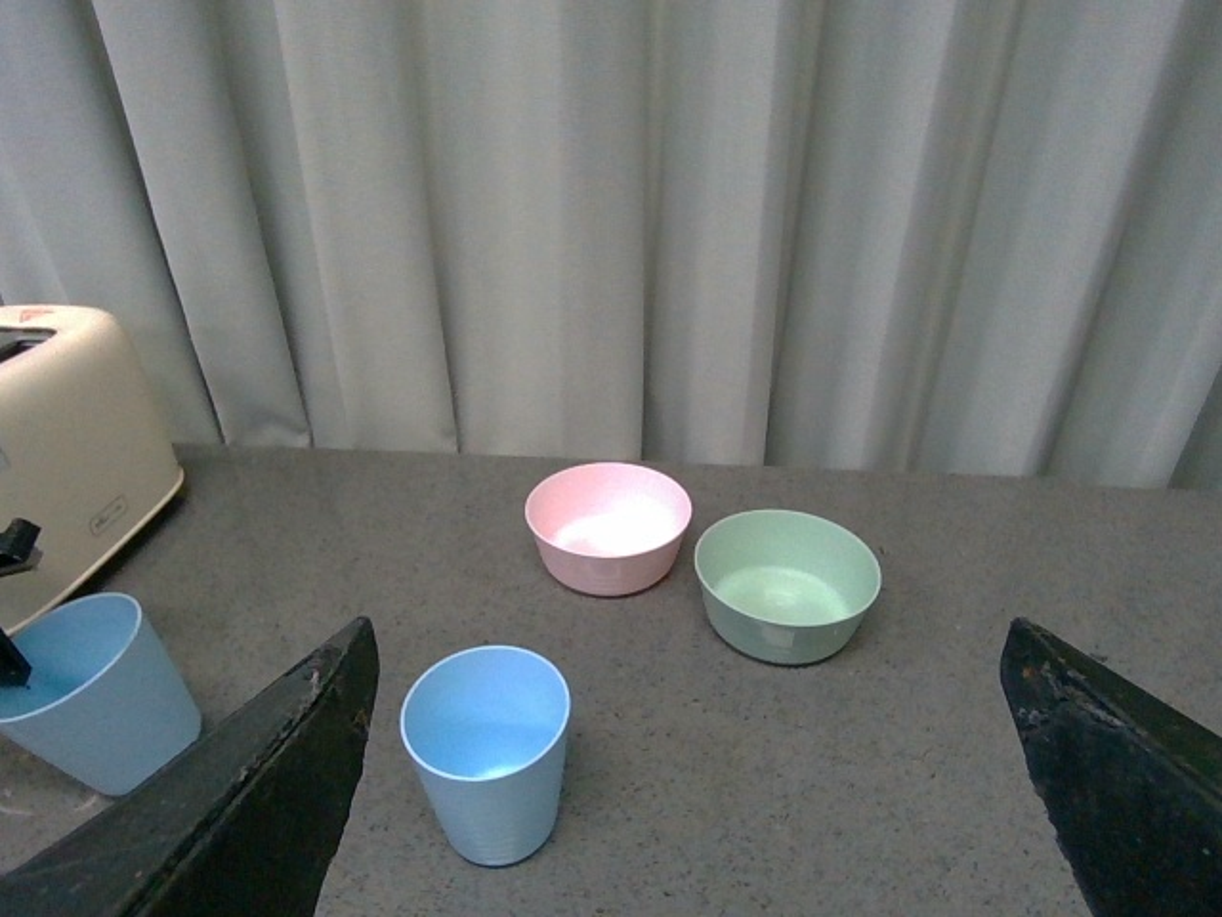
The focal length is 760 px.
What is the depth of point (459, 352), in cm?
67.8
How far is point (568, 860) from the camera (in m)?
0.367
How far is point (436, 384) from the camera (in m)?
0.682
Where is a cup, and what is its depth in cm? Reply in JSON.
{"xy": [485, 715], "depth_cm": 39.1}
